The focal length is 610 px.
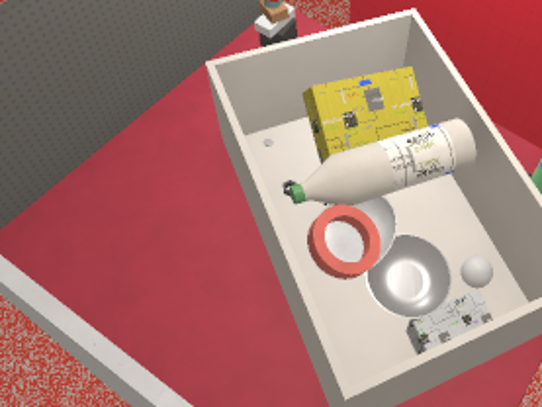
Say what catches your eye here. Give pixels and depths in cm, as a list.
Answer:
- bowl [411,278]: 100.7 cm
- box [449,321]: 95.7 cm

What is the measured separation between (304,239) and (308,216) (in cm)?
4.9

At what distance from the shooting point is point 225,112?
100.8cm

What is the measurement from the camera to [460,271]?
104.4 cm

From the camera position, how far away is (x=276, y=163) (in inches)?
47.78

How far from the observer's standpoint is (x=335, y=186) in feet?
3.09

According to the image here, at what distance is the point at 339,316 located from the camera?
1051 mm

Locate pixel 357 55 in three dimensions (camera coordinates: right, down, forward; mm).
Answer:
(163, -284, 1153)

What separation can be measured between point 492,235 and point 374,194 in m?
0.28

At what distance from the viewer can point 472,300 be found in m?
0.97

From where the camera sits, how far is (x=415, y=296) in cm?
99.4

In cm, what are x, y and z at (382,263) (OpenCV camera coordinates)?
(18.5, 10.1, 101.4)

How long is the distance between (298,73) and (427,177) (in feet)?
1.09

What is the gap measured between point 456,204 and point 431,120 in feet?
0.58

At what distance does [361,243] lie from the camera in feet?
3.31
